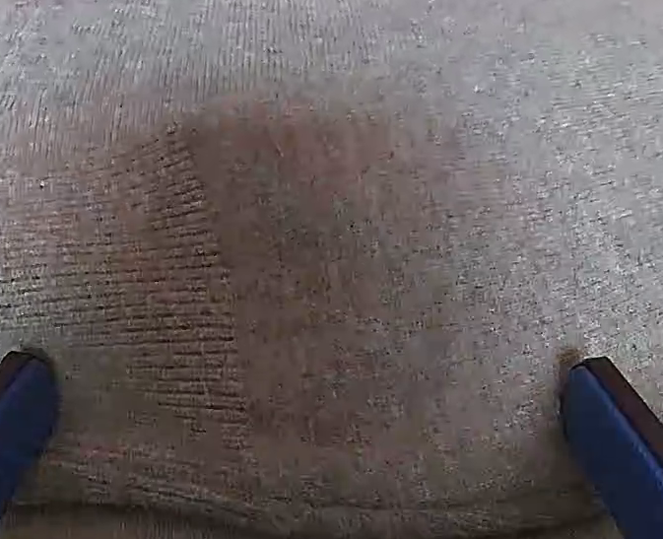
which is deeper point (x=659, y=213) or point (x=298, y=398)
Point (x=659, y=213).

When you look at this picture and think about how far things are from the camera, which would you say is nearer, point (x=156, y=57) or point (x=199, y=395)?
Point (x=199, y=395).

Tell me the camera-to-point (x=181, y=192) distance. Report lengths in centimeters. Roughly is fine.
13 centimetres.

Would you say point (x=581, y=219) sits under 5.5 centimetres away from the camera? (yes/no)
No.

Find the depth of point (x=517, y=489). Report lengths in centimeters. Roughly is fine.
11 centimetres.

